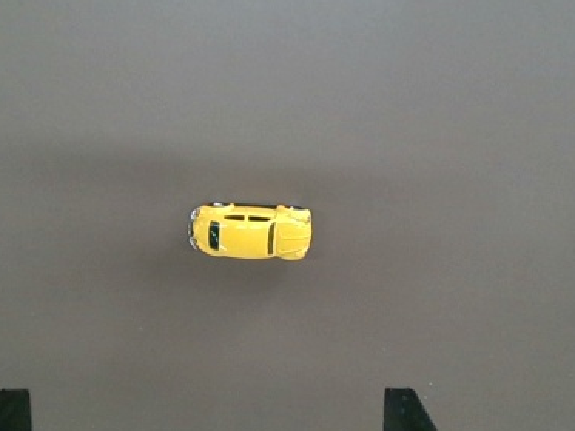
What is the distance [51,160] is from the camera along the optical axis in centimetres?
52.0

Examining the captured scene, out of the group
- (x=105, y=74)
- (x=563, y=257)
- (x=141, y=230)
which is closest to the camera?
(x=105, y=74)

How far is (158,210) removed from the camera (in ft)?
1.776

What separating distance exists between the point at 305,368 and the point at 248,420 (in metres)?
0.081

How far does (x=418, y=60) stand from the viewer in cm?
51.9

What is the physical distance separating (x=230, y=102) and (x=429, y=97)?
0.175 meters

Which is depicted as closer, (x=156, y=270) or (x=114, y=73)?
(x=114, y=73)

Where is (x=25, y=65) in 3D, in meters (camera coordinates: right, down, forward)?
(-0.226, -0.130, 0.493)

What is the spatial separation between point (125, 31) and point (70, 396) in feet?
1.176

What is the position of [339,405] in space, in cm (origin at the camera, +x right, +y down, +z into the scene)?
(5.1, 18.9, 61.4)

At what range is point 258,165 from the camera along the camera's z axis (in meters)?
0.537

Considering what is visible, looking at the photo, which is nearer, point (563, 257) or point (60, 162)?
point (60, 162)

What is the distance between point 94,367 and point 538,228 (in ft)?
1.457

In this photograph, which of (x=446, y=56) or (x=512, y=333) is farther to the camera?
(x=512, y=333)

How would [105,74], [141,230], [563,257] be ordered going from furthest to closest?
[563,257] → [141,230] → [105,74]

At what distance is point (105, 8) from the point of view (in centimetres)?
48.5

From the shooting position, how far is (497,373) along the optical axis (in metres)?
0.616

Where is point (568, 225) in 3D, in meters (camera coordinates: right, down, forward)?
(0.261, 0.008, 0.576)

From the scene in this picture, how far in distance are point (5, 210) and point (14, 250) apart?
39mm

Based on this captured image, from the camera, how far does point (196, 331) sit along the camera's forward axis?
0.580 meters

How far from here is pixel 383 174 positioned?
0.548 meters

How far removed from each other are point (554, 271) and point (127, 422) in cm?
44.2

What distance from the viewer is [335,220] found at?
0.558m
